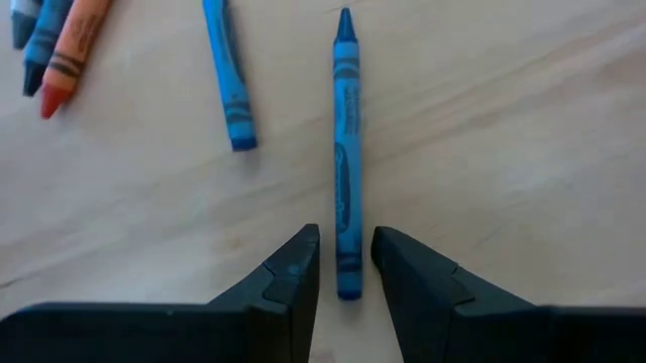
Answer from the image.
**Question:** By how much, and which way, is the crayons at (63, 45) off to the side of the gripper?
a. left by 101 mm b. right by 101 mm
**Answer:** a

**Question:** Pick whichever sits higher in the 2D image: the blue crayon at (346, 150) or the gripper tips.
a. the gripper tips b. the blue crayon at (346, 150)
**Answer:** b

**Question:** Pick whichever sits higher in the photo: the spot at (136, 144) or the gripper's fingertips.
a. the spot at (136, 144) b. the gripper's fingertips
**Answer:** a

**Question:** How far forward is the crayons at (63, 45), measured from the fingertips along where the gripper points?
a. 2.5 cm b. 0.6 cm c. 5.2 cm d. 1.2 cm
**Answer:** a

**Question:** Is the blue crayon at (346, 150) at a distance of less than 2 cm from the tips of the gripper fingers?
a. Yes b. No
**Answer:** b

